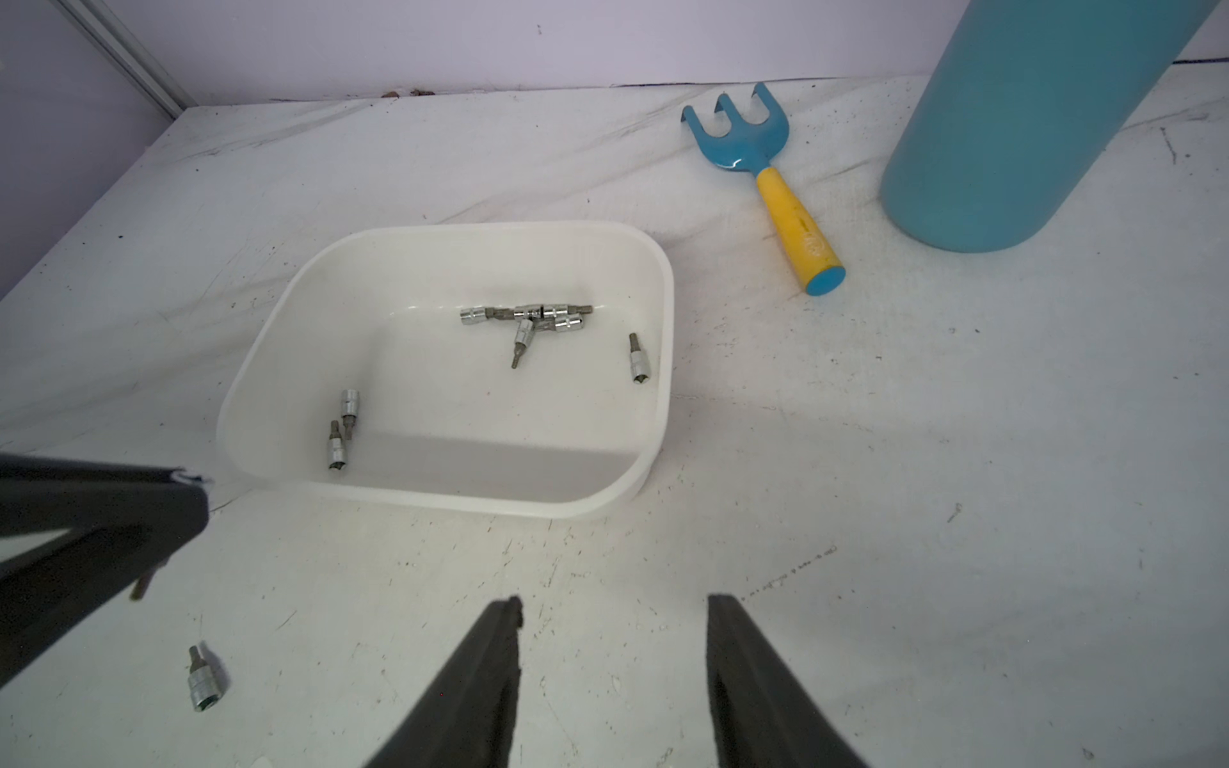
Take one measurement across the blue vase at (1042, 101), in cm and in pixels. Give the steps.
True size ≈ 9.6 cm
Edges: (954, 33), (1103, 148)
Size in pixels = √((1103 - 954)² + (148 - 33)²) = 188 px
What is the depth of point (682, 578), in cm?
22.3
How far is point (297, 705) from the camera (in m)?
0.223
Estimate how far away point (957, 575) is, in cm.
20.6
